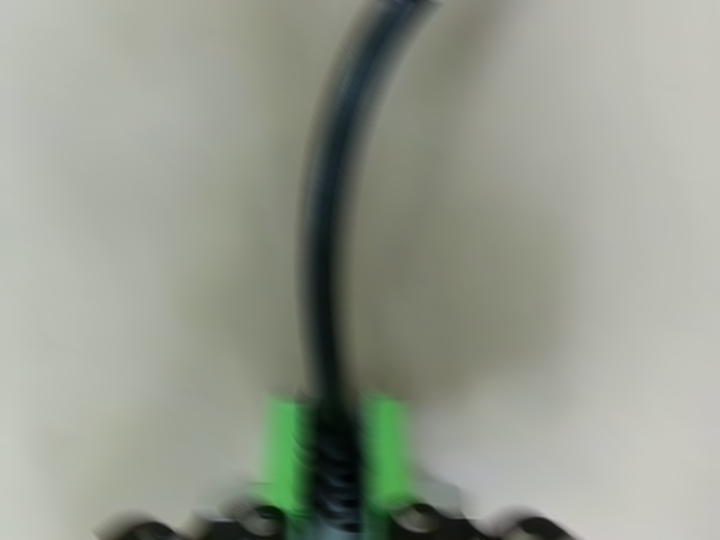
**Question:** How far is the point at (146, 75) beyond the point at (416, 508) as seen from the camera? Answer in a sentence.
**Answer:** The point at (146, 75) sits 2.0 centimeters further back.

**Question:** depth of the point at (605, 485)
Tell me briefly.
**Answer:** 18.2 centimeters, roughly.

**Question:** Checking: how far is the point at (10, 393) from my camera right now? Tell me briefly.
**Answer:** Close to 14.5 centimeters.

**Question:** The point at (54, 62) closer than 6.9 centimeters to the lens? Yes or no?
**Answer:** no

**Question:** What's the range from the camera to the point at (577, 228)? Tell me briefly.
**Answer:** 15.2 centimeters, roughly.

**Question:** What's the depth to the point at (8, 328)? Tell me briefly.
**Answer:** 14.0 centimeters, roughly.

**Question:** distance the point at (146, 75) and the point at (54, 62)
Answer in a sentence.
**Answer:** I get 1.9 centimeters.

